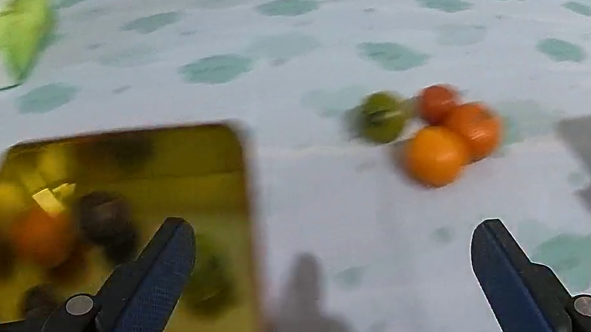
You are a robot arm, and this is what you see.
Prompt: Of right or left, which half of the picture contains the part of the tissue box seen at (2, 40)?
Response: left

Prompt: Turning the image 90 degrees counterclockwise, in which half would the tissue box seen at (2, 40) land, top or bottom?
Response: bottom

